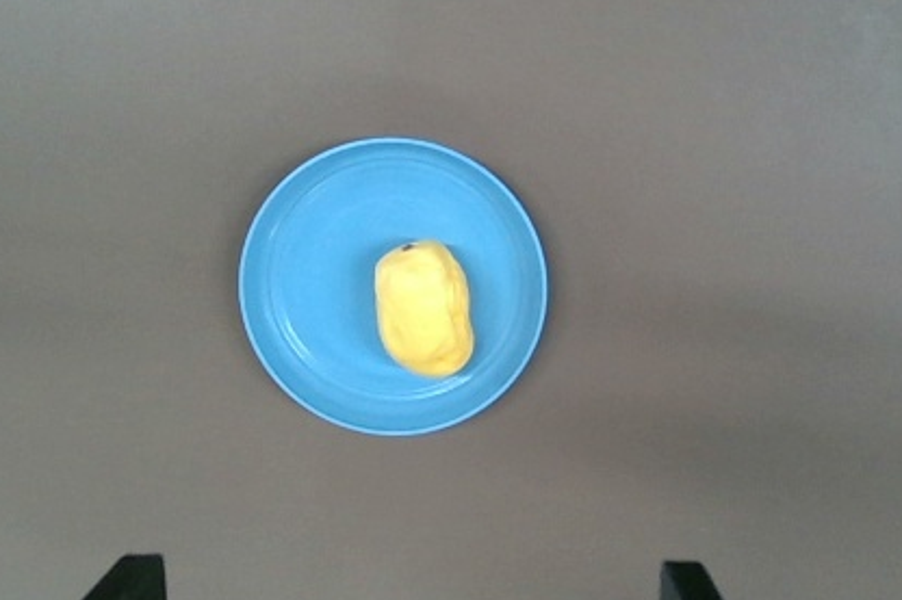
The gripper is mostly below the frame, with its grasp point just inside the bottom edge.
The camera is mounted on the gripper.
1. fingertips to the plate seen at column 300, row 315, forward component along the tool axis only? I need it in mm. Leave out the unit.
402
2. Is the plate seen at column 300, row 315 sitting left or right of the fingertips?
left
